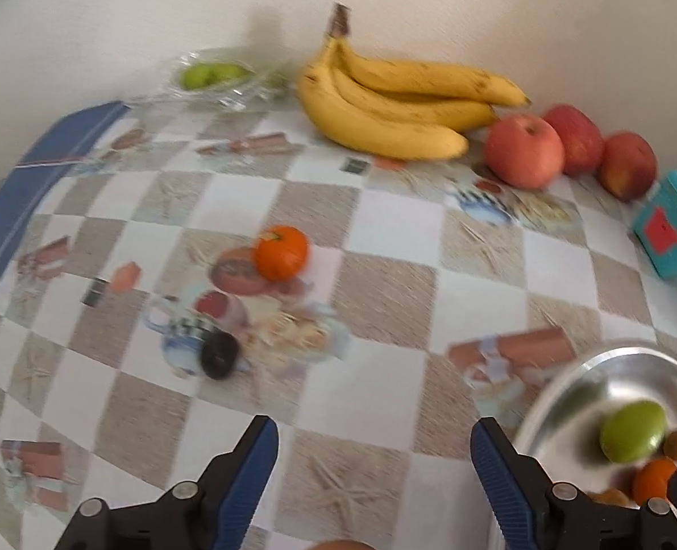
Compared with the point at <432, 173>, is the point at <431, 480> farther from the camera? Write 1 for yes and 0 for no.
0
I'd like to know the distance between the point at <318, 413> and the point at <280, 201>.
It's about 16.3 cm.
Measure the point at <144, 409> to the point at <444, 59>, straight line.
42.9 cm
